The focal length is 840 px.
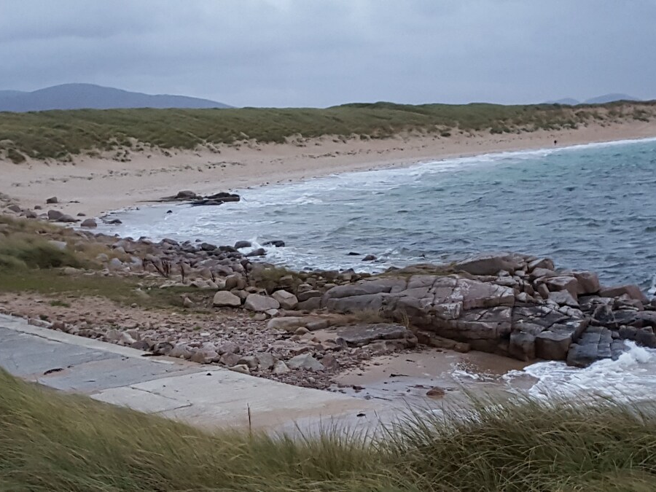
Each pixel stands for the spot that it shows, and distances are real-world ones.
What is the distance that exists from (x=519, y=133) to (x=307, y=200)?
42495 millimetres

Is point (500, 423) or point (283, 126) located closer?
point (500, 423)

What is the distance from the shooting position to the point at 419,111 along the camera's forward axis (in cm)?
7791

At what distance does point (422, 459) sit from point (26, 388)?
8.94 feet

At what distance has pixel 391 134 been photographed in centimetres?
6178

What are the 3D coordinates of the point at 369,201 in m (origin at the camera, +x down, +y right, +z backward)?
(-1.63, 1.51, -30.92)

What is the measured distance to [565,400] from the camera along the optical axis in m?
4.84

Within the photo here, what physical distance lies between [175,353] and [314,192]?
25787 millimetres

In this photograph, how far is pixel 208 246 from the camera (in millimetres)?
20094

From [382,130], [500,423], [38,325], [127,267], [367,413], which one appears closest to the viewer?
[500,423]

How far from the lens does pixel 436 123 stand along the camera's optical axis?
68162mm

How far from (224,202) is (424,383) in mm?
22339

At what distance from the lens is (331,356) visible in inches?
376

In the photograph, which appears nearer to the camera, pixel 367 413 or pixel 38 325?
pixel 367 413

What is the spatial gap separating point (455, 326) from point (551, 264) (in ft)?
17.2

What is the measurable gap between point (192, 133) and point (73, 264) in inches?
1395

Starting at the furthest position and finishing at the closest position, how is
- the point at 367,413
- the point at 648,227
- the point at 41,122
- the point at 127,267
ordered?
the point at 41,122 → the point at 648,227 → the point at 127,267 → the point at 367,413

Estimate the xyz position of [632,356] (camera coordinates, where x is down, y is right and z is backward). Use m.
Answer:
(1.37, 3.77, -10.53)

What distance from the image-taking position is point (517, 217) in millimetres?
26482

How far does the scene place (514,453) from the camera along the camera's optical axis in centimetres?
440

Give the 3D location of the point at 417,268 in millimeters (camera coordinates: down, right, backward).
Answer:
(423, 1671, -15820)

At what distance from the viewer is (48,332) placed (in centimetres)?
938

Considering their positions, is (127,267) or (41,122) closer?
(127,267)
